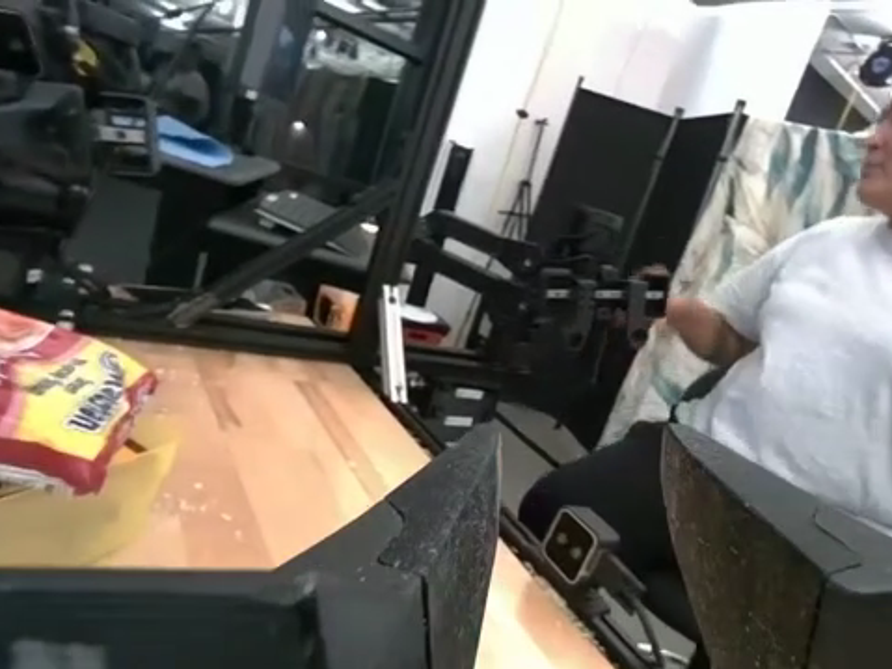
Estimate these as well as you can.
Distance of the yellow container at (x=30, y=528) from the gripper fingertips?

about 307 millimetres

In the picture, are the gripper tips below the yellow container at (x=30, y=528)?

no

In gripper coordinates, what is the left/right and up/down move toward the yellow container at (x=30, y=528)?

left: 244 millimetres, down: 124 millimetres

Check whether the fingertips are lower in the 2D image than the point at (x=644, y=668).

no

